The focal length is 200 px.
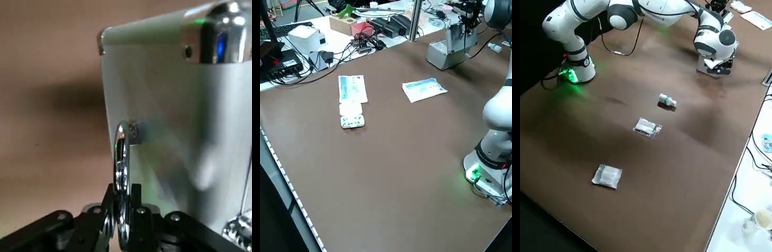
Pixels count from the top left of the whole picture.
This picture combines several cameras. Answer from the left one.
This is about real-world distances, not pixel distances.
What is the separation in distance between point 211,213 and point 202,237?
0.017 meters

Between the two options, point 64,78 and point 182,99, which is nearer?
point 182,99

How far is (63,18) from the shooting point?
0.324 meters

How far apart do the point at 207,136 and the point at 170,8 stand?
290mm

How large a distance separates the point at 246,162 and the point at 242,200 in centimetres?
2.5

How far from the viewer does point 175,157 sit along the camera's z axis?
0.110m

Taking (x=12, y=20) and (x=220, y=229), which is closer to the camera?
(x=220, y=229)

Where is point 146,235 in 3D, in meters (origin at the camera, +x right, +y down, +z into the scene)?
(0.008, 0.044, 0.080)

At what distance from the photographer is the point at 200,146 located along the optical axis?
3.56 inches

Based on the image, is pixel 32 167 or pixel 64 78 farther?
pixel 32 167

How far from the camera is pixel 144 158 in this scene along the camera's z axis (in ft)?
0.500

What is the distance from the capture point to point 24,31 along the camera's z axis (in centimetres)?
33.5

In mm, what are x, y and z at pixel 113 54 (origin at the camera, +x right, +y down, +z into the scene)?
(-9, -55, 160)

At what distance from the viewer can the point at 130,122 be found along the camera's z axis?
0.506 feet

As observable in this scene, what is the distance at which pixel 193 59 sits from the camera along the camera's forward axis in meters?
0.081

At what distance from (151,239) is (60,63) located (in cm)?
33.3

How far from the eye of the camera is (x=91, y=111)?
37.7 cm

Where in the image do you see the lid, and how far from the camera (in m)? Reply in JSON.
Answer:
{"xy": [165, 115], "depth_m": 0.111}
